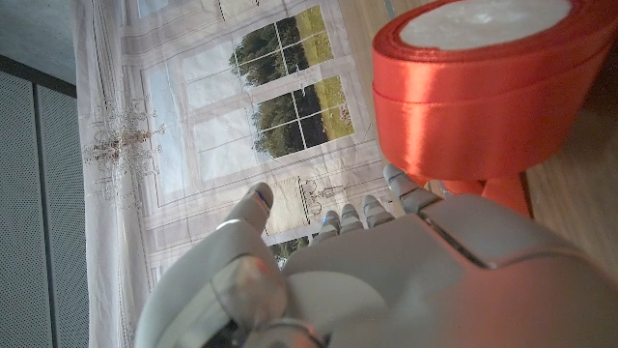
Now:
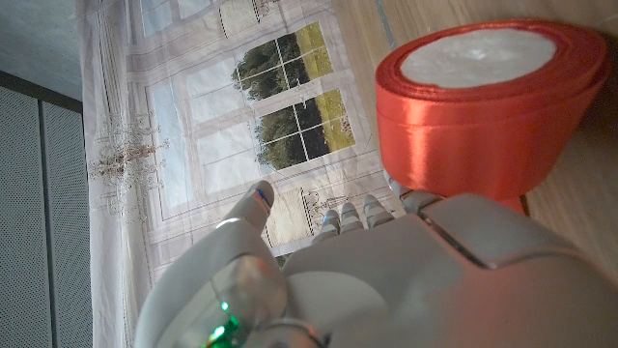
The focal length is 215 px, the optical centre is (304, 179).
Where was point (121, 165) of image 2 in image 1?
[116, 150]
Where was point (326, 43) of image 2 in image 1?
[327, 27]
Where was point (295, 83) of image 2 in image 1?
[295, 69]
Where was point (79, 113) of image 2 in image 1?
[74, 97]
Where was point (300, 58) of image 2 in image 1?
[300, 43]
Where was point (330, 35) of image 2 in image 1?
[331, 19]
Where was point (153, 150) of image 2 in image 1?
[148, 135]
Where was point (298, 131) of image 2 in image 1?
[297, 119]
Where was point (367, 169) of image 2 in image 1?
[366, 159]
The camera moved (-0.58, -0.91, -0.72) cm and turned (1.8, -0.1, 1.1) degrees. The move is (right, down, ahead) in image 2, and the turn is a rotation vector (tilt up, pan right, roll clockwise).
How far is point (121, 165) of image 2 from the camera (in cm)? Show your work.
Same point in image 1: (116, 150)
Lens distortion: small
Without the rotation = (116, 150) rotated by (-1.8, 0.1, -1.1) degrees = (117, 160)
Shift in y = 160 − 165 = -5 px, too small to triangulate
Depth ≈ 64.0 cm
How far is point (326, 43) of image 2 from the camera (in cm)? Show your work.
Same point in image 1: (327, 27)
Lens distortion: small, but non-square pixels can throw off triangulation
Depth ≈ 58.0 cm
